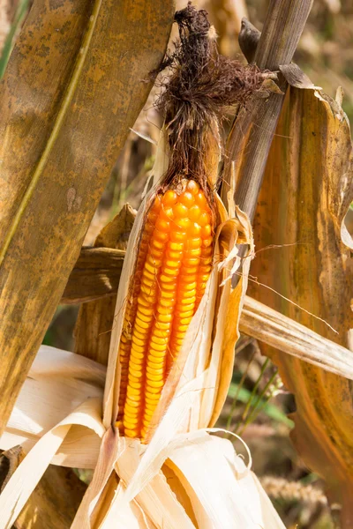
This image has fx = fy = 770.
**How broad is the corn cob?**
The corn cob measures 0.041 m across.

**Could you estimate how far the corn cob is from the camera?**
The corn cob sits 0.460 m from the camera.

